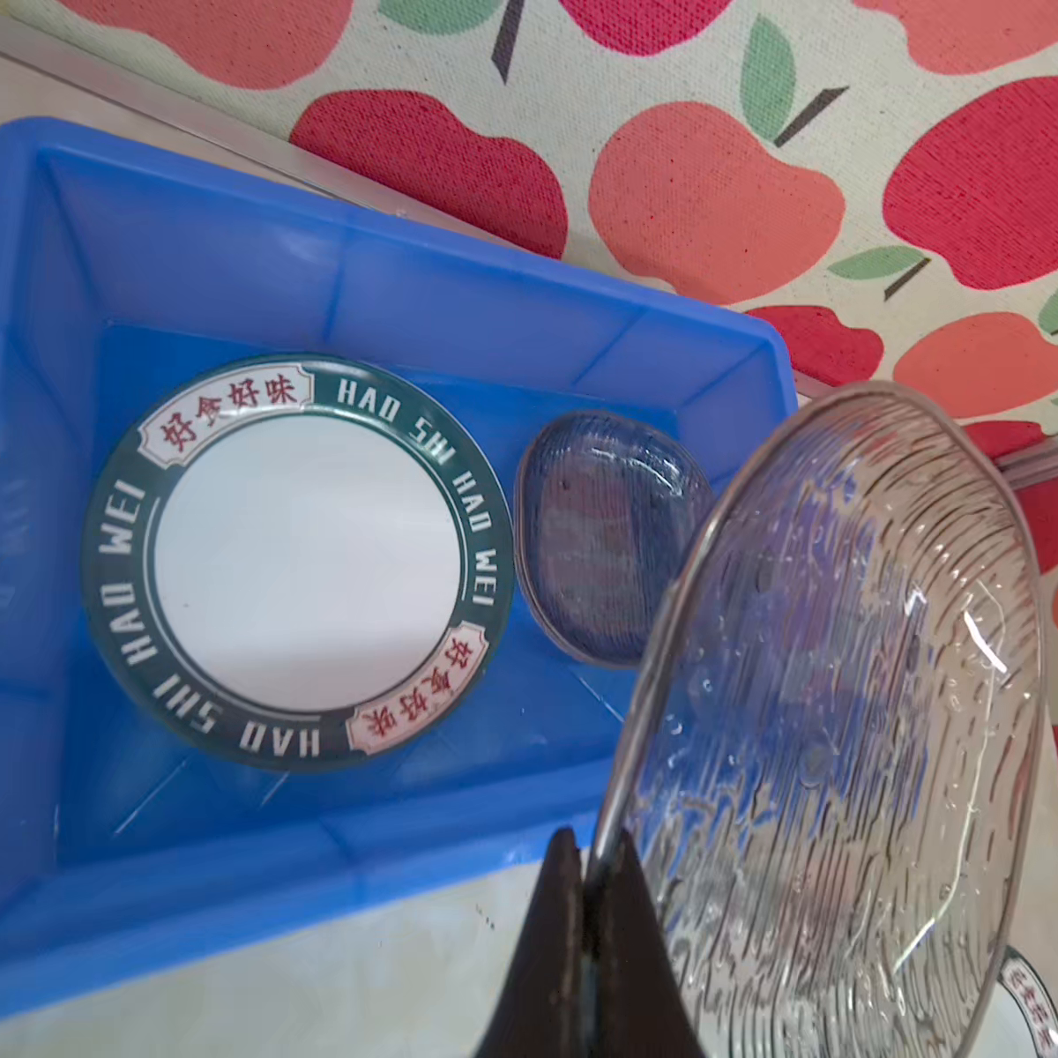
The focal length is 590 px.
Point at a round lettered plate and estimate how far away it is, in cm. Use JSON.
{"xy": [297, 531], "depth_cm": 27.4}
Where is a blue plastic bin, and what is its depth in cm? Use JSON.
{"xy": [74, 853], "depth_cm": 21.9}
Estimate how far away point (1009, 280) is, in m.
0.472
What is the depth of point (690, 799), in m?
0.115
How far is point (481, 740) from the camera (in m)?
0.302
